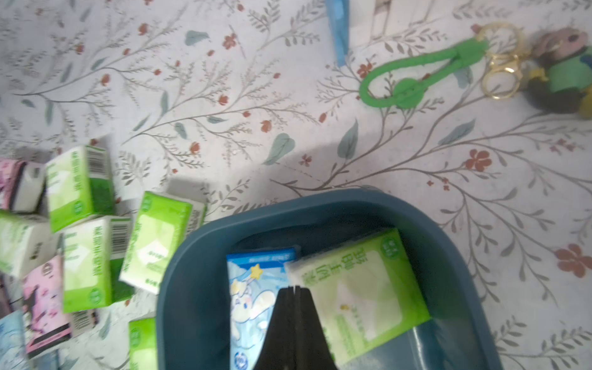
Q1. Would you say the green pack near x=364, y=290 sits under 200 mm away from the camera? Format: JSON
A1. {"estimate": true}

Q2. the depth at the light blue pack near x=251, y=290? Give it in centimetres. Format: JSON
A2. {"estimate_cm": 14.2}

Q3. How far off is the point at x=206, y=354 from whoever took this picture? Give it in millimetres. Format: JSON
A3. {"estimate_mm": 138}

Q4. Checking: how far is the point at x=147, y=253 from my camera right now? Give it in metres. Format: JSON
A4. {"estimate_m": 0.174}

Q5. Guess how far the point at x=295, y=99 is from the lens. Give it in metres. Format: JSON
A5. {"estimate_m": 0.191}

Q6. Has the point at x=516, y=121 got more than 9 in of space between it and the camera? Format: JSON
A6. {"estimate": false}

